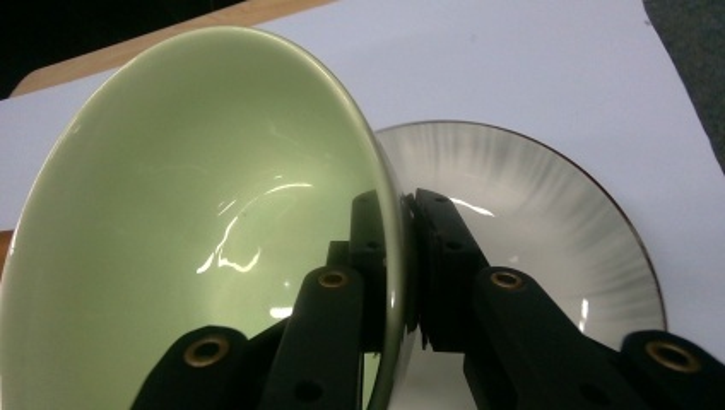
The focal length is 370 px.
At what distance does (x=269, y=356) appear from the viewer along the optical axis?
66 mm

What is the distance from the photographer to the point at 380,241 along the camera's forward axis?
82 mm

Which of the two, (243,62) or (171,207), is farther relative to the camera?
(171,207)

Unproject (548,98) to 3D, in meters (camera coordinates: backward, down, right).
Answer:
(-0.223, -0.064, 0.112)

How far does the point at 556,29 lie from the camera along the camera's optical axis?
0.809ft

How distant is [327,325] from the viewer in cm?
6.0

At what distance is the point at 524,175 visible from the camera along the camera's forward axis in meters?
0.179

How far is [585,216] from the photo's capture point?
15.7cm

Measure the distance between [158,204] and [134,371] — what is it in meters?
0.072

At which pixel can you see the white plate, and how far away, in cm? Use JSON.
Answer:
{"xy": [548, 212], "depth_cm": 17.0}

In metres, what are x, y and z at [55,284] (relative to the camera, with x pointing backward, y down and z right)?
(-0.145, 0.032, -0.121)

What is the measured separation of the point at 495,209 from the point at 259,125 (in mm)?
120

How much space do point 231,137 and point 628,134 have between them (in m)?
0.201

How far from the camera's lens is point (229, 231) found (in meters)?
0.179

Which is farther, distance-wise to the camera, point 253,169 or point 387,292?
point 253,169

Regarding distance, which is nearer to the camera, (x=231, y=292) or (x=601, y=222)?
(x=601, y=222)

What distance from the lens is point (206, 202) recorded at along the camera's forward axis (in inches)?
6.98

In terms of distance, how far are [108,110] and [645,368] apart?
0.176m
